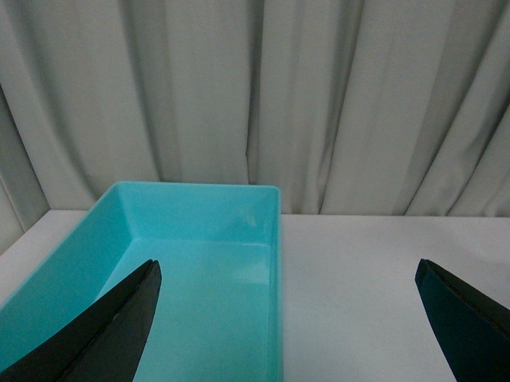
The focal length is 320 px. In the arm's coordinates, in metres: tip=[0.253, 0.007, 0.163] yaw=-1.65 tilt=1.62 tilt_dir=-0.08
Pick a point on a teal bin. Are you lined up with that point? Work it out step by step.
Teal bin: at (198, 263)
Spot straight below the gripper: below the picture
Gap right in the picture ≈ -0.084 m
Gap up in the picture ≈ 0.284 m
Picture right, in the arm's axes = (cos(yaw), sin(yaw)) = (cos(-1.65), sin(-1.65)) = (-0.079, -0.997)
Picture up, in the arm's axes = (-sin(yaw), cos(yaw)) = (0.997, -0.079)
Move = gap right × picture right + gap up × picture up = -0.084 × (-0.079, -0.997) + 0.284 × (0.997, -0.079) = (0.290, 0.061) m
Target = tip + move = (0.253, 0.007) + (0.290, 0.061) = (0.543, 0.068) m
Distance to move = √(0.290² + 0.061²) = 0.296 m
Lined up (within 0.02 m)? 0.296 ≥ 0.02, so no
